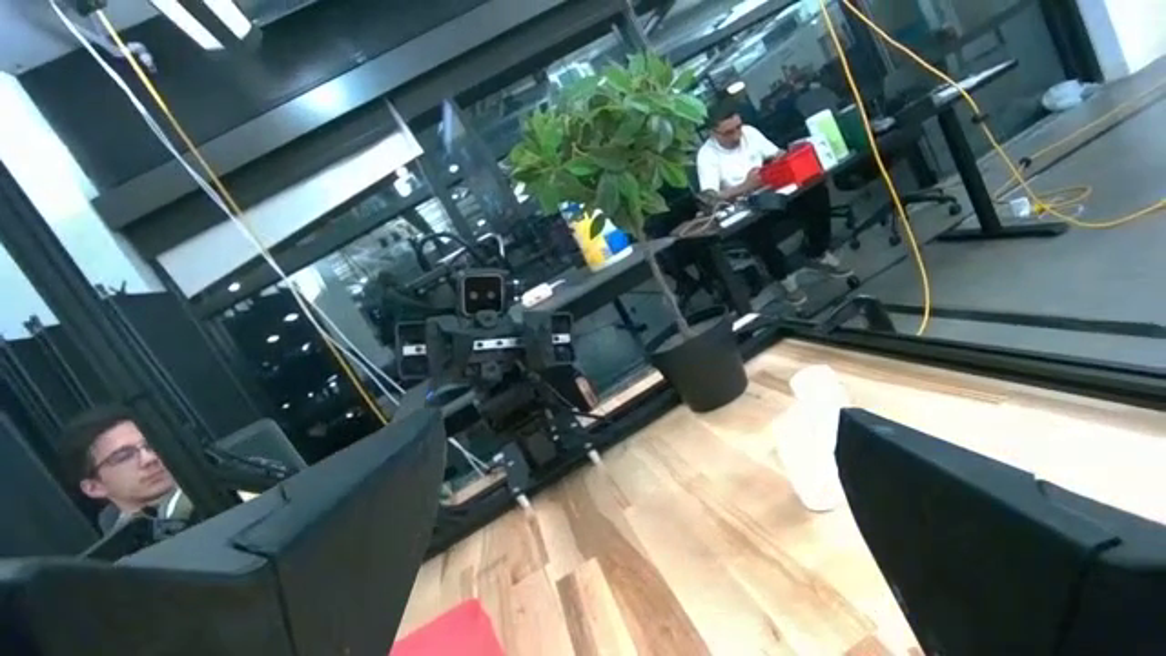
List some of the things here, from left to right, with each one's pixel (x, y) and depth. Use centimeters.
- green potted plant: [609, 143]; 63.6 cm
- black desk: [707, 250]; 282.5 cm
- red box: [800, 164]; 249.5 cm
- white plastic bag: [806, 447]; 43.8 cm
- black office chair: [902, 141]; 281.8 cm
- black desk: [944, 102]; 273.2 cm
- white plastic bag: [1064, 95]; 394.6 cm

